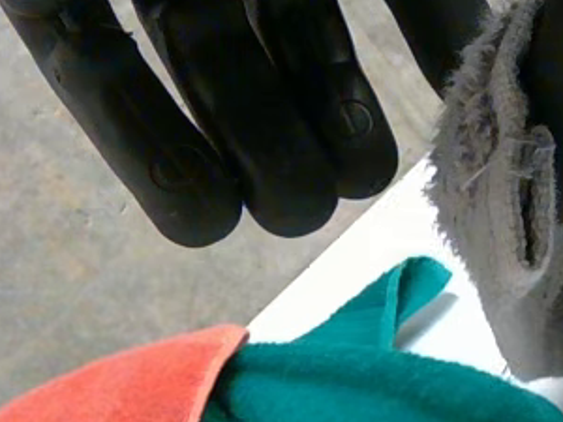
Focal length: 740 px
In the depth comparison of the spot at pixel 74,400 and the spot at pixel 36,75, the closer one is the spot at pixel 74,400.
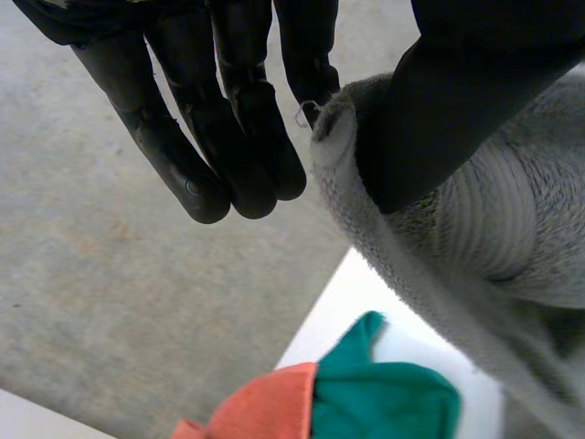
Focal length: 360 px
In the depth comparison of the spot at pixel 77,255 and the spot at pixel 420,334, the closer one is the spot at pixel 420,334.
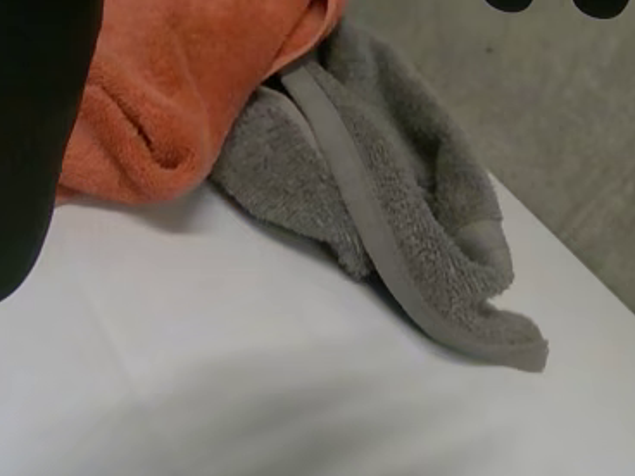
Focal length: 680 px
In the depth comparison of the spot at pixel 489,114 and the spot at pixel 28,313, the closer one is the spot at pixel 28,313.
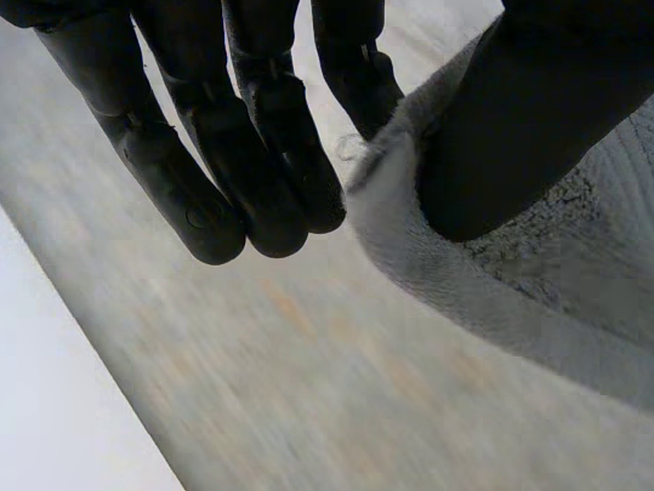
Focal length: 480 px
In the depth comparison of the spot at pixel 107,228 and the spot at pixel 43,383, the closer one is the spot at pixel 43,383.
